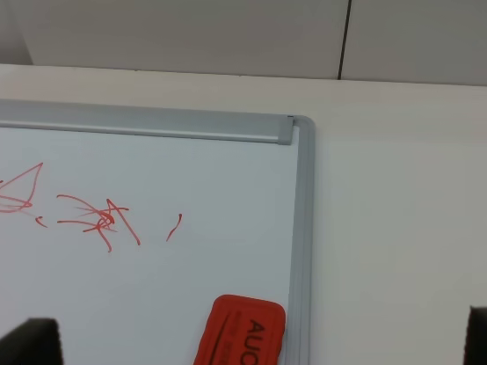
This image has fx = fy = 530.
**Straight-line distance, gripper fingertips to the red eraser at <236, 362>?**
Around 27.6cm, I'd say.

